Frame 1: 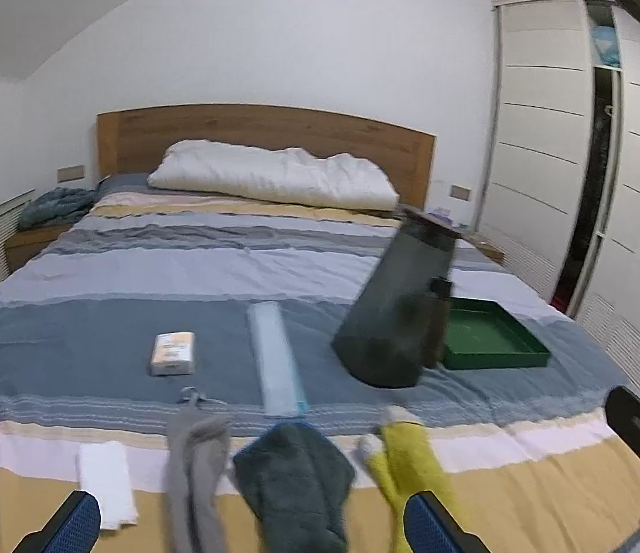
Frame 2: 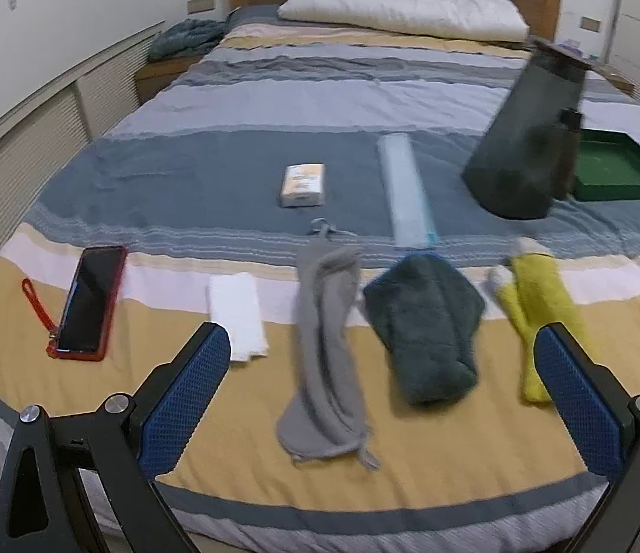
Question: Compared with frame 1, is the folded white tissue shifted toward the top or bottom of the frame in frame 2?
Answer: top

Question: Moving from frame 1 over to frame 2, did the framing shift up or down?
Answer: down

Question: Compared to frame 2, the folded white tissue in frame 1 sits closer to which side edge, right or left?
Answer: left

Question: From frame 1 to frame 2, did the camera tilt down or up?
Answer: down

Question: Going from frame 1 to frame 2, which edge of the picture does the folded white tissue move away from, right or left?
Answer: left

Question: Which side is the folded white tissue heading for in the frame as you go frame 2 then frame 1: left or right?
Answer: left

